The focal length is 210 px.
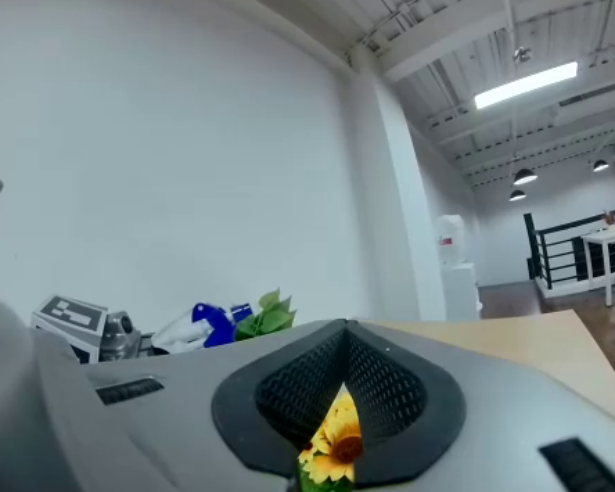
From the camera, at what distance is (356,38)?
4.059ft

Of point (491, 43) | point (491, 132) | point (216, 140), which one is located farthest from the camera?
point (491, 132)

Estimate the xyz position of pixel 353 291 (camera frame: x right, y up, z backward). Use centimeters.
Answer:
(25.3, -26.0, -115.4)

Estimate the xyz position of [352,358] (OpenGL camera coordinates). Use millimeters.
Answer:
(21, -58, -102)

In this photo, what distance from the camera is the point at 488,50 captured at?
3.321ft

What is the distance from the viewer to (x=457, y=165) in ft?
10.504

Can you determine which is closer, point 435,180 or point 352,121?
point 352,121

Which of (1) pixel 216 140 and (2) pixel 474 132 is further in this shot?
(2) pixel 474 132

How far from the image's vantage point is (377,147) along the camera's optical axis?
1.237 meters

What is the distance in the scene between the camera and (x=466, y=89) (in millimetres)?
1600

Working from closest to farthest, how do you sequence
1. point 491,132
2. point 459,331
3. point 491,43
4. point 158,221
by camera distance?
1. point 459,331
2. point 158,221
3. point 491,43
4. point 491,132

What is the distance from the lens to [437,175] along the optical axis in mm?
2414

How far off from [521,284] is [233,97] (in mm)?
4794

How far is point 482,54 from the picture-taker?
3.542 feet

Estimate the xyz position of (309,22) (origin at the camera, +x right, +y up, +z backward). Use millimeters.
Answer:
(-72, 1569, -1010)

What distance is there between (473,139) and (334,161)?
3221 millimetres

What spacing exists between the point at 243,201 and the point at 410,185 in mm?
1098

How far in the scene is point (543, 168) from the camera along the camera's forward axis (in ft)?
7.769

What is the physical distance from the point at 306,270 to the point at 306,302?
14.3 cm

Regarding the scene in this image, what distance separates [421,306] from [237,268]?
1043mm

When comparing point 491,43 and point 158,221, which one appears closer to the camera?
point 158,221

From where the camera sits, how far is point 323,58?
1.176 m

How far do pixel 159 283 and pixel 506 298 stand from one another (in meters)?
3.940
